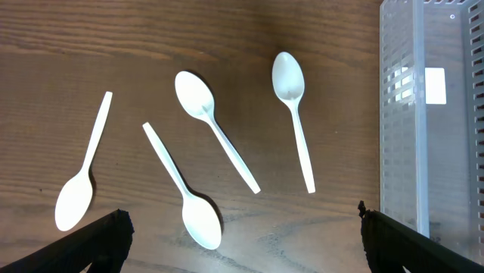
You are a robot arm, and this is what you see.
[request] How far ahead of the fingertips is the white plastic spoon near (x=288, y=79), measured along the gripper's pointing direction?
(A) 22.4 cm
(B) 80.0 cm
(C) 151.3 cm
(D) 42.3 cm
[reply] (A) 22.4 cm
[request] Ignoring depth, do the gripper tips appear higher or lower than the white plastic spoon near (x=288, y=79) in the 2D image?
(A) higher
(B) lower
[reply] (B) lower
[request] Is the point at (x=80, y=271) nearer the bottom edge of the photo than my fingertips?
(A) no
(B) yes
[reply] (B) yes
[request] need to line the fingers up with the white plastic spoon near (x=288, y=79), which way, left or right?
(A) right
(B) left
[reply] (A) right
